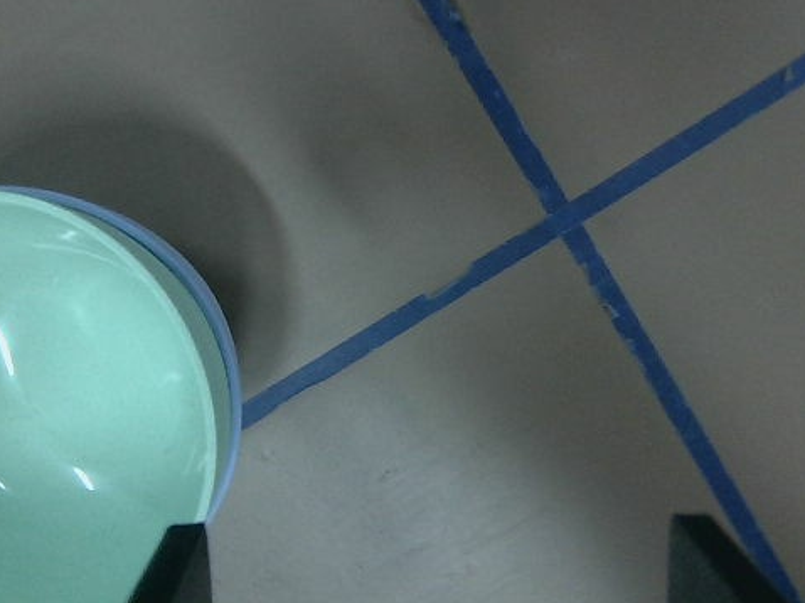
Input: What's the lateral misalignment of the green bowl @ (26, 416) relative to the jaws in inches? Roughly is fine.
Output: 6 inches to the left to line up with the green bowl @ (26, 416).
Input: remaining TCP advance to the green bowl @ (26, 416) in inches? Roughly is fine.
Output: 6 inches along the approach axis.
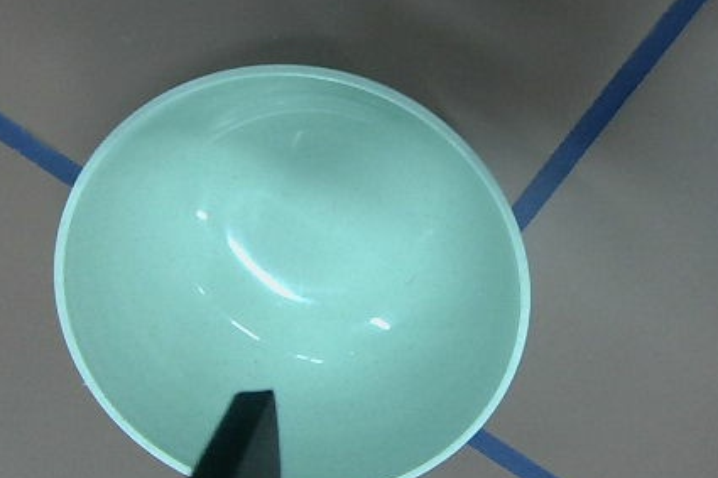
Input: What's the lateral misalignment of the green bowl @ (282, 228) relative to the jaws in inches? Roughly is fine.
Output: 3 inches to the left to line up with the green bowl @ (282, 228).
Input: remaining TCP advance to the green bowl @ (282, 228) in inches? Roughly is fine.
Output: 5 inches along the approach axis.
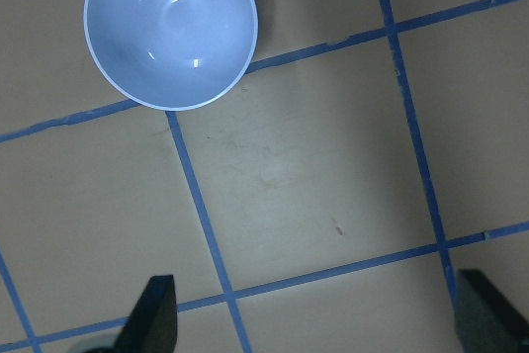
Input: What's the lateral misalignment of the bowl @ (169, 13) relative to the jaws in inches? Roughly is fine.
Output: 5 inches to the left to line up with the bowl @ (169, 13).
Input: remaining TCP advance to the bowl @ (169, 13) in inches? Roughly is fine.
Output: 12 inches along the approach axis.
